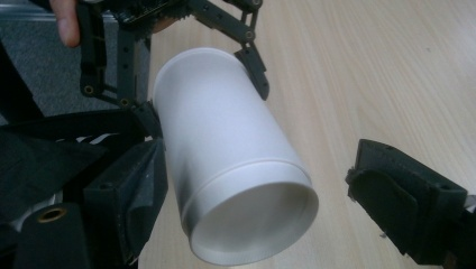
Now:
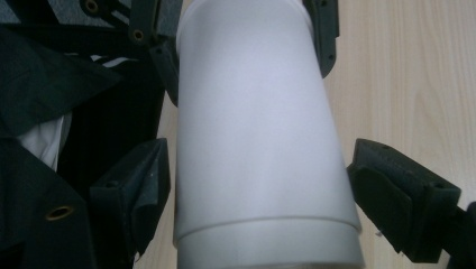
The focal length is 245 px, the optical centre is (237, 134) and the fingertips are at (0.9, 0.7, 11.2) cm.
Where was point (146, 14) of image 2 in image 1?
[128, 86]
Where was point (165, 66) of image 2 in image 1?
[147, 119]
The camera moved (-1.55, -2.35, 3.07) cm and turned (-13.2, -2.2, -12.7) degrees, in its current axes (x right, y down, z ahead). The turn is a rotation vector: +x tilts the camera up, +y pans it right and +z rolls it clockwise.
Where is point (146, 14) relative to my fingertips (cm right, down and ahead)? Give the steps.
Match in image 1: (128, 86)
Lens distortion: small
Without the rotation = (128, 86) rotated by (13.2, 2.2, 12.7) degrees = (151, 1)
Parallax in y = 1 - 14 = -13 px
Pixels from centre = 1 - 134 = -133 px
Depth = (focal length * move down - pixels from centre * move ahead) / parallax = (245 * (-2.35) - (-133) * 3.07) / (-13) = (-575.75 - (-408.31)) / (-13) = -167.44 / (-13) = 12.9 cm
Right of the camera = (x - centre x) * depth / focal length = (146 - 237) * 12.9 / 245 = -4.8 cm
Down from the camera = (y - centre y) * depth / focal length = (14 - 134) * 12.9 / 245 = -6.3 cm
From the fingertips = (right, down, depth) - fingertips = (-4.8, -6.3, 12.9) - (0.9, 0.7, 11.2) = (-5.7, -7.0, 1.7) cm
Between the fingers? no
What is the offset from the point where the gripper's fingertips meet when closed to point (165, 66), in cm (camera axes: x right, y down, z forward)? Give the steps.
Match in image 1: (147, 119)
Lens distortion: small
Without the rotation = (147, 119) rotated by (13.2, 2.2, 12.7) degrees = (165, 42)
Parallax in y = 42 - 66 = -24 px
Pixels from centre = 42 - 134 = -92 px
Depth = (focal length * move down - pixels from centre * move ahead) / parallax = (245 * (-2.35) - (-92) * 3.07) / (-24) = (-575.75 - (-282.44)) / (-24) = -293.31 / (-24) = 12.2 cm
Right of the camera = (x - centre x) * depth / focal length = (165 - 237) * 12.2 / 245 = -3.6 cm
Down from the camera = (y - centre y) * depth / focal length = (66 - 134) * 12.2 / 245 = -3.4 cm
From the fingertips = (right, down, depth) - fingertips = (-3.6, -3.4, 12.2) - (0.9, 0.7, 11.2) = (-4.5, -4.1, 1.0) cm
Between the fingers? no
